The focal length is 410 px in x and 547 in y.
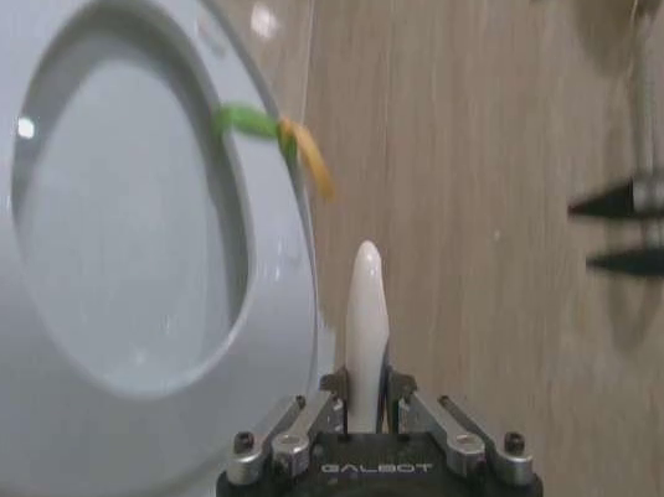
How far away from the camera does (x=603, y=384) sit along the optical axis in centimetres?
54.3

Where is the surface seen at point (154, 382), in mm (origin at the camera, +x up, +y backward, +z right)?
(-88, -356, -155)

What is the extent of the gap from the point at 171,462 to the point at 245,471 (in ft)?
0.947

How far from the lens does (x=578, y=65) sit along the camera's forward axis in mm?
633

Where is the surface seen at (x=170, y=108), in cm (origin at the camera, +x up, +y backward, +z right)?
(12.4, -48.8, -19.0)

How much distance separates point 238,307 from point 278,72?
68.5 cm

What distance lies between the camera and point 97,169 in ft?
1.356

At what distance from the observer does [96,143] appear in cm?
41.8

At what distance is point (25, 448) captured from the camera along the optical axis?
0.288 meters

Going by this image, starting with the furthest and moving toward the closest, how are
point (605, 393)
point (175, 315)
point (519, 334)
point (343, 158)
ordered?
point (343, 158), point (519, 334), point (605, 393), point (175, 315)

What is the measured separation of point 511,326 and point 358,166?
434 millimetres

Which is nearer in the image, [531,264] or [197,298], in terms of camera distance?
[197,298]

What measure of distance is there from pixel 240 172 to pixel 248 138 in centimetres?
4.3

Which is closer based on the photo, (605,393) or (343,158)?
(605,393)

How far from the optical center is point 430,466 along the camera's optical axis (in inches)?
4.80

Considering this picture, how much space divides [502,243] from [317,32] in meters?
0.697

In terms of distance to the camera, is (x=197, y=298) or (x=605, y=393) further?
(x=605, y=393)

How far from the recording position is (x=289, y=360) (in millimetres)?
451

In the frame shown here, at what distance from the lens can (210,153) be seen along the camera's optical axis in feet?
1.623

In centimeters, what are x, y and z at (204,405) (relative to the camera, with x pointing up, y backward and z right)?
(-11.3, -38.7, -12.2)

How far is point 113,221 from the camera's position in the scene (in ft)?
1.353

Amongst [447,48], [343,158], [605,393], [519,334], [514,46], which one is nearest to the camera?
[605,393]

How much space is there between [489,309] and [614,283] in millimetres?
183
